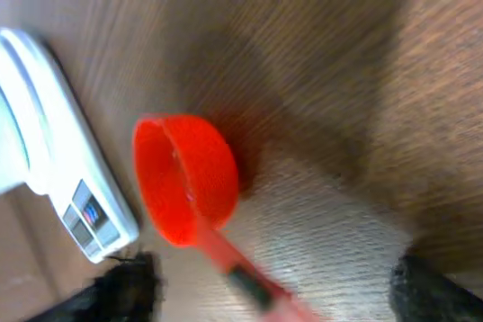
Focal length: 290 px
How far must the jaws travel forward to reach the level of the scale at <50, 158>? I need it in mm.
148 millimetres
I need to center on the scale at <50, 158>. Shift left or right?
Left
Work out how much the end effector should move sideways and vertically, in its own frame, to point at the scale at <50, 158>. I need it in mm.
Left: 194 millimetres, down: 27 millimetres
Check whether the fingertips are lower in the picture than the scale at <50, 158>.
Yes
